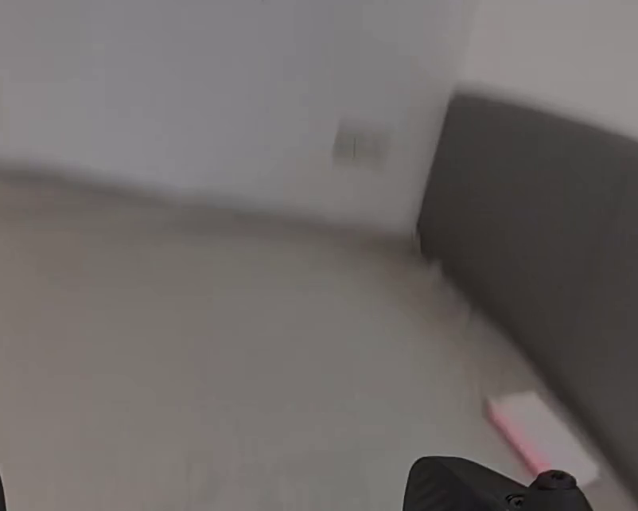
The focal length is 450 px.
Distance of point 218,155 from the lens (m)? 1.308 metres
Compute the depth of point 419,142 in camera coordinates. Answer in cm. 144.8 centimetres
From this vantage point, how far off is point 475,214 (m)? 1.205 metres
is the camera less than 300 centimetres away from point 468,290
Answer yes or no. Yes
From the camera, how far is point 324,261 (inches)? 45.3 inches
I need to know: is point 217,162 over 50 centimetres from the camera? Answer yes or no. Yes
